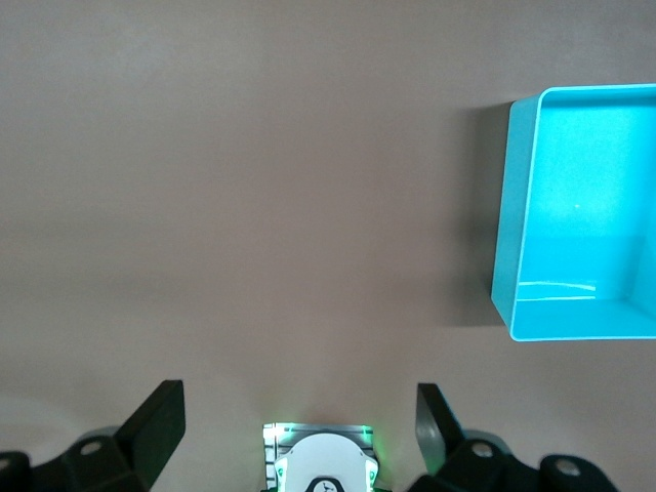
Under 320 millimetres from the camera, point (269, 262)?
no
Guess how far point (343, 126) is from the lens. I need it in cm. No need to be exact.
I'd estimate 55 centimetres.
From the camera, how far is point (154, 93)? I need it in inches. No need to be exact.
21 inches.
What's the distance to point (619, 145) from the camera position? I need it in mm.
554 millimetres, roughly.
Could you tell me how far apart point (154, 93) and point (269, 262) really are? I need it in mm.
It's about 287 millimetres.
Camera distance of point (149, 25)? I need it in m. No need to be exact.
That's 0.51 metres.
